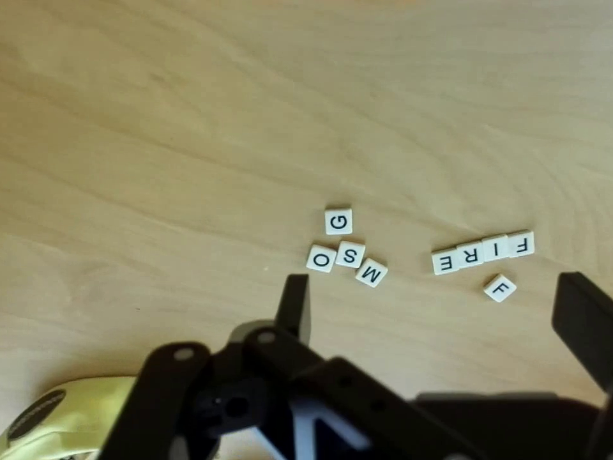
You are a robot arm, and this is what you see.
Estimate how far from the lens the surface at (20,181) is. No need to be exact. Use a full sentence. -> The camera sees the surface at (20,181) at a depth of 0.32m.
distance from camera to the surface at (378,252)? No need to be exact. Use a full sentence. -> From the viewpoint of this photo, the surface at (378,252) is 0.34m away.
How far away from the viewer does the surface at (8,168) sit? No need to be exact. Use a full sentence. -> From the viewpoint of this photo, the surface at (8,168) is 0.32m away.
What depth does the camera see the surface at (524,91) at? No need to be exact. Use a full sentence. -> In camera coordinates, the surface at (524,91) has a depth of 0.28m.
